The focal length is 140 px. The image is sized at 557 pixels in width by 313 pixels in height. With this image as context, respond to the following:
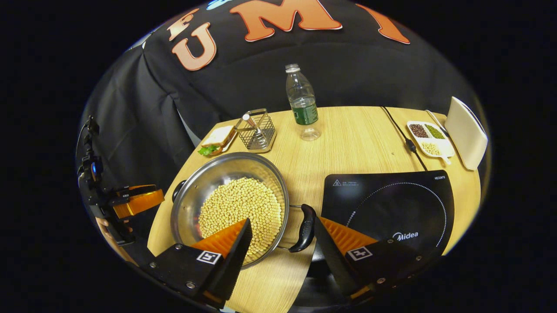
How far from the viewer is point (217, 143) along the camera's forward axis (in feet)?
1.301

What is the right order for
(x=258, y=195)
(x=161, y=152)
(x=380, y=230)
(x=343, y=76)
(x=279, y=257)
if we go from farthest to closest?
(x=161, y=152) → (x=343, y=76) → (x=258, y=195) → (x=279, y=257) → (x=380, y=230)

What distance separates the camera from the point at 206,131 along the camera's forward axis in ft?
2.278

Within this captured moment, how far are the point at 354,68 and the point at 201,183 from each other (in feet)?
1.936

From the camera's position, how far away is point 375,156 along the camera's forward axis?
25.7 centimetres

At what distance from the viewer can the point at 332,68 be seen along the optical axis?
0.336 meters

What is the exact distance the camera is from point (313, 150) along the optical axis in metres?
0.331

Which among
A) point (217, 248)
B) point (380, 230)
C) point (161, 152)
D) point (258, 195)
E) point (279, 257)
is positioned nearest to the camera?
point (217, 248)

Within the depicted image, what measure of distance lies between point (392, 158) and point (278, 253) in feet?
1.032

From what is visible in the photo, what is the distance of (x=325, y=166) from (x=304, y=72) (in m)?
0.362

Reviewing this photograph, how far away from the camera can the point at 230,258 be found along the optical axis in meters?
0.064

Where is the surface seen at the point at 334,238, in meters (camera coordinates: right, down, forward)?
(0.043, 0.071, 0.087)

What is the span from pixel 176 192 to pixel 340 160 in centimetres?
40.8

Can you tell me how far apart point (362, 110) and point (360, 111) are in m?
0.016

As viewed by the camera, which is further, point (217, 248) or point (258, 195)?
point (258, 195)

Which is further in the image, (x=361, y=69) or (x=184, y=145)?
(x=184, y=145)

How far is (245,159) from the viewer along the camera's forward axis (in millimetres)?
267

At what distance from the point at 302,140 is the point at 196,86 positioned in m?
0.533

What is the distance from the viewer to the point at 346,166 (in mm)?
269

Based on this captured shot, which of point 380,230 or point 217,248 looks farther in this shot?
point 380,230

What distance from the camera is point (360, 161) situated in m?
0.264

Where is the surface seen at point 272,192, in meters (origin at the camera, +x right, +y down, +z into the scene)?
(-0.014, 0.070, 0.258)

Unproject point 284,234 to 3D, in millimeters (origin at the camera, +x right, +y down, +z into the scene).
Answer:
(10, 147, 212)
